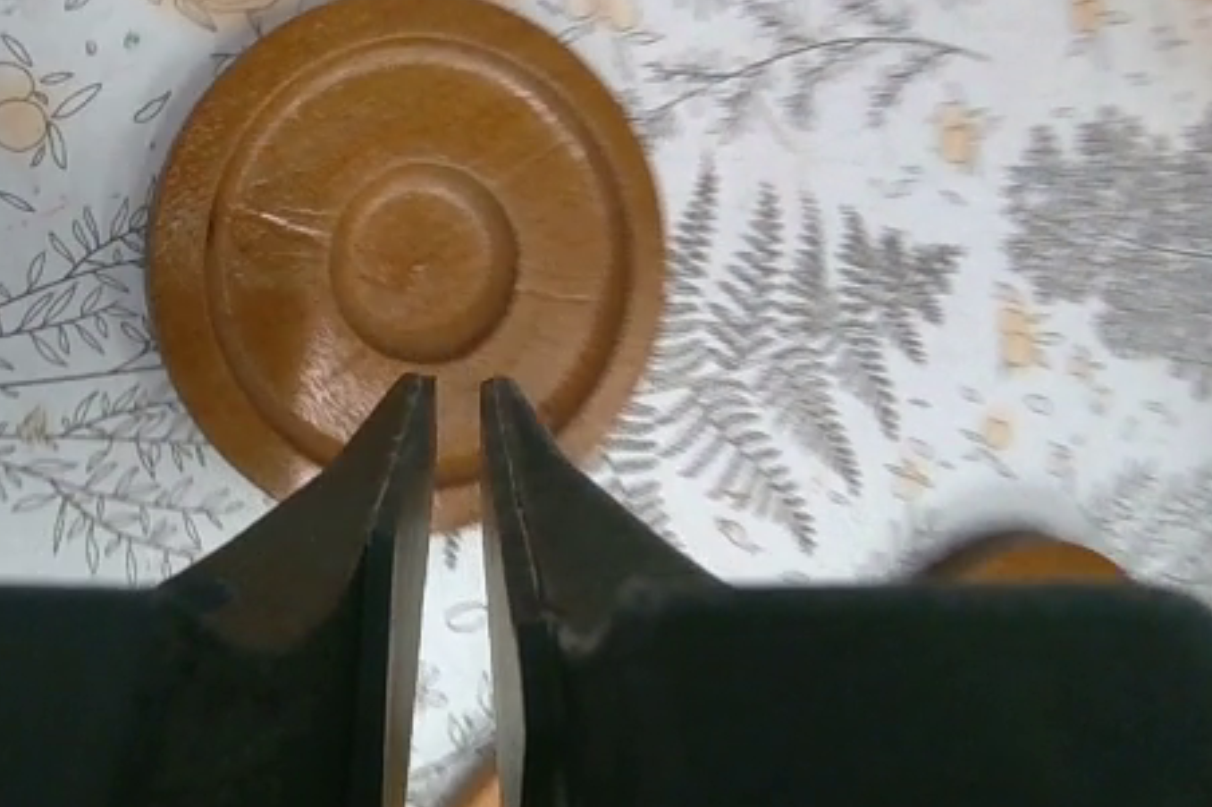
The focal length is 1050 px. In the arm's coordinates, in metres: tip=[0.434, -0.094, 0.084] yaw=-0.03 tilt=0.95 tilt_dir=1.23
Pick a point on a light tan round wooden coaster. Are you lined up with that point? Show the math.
Light tan round wooden coaster: pixel (408, 186)
Where the gripper would land if lowered straight down: (337, 366)
Gap right in the image ≈ 0.013 m
Gap up in the image ≈ 0.035 m
Image right, in the arm's axes = (cos(yaw), sin(yaw)) = (cos(-0.03), sin(-0.03)) = (1.000, -0.030)
Image up, in the arm's axes = (-sin(yaw), cos(yaw)) = (0.030, 1.000)
Move = gap right · image right + gap up · image up = 0.013 · (1.000, -0.030) + 0.035 · (0.030, 1.000) = (0.014, 0.035) m
Goal = tip + move = (0.434, -0.094) + (0.014, 0.035) = (0.448, -0.059) m
Length of the move = √(0.014² + 0.035²) = 0.038 m
Lined up (within 0.02 m)? 0.038 ≥ 0.02, so no
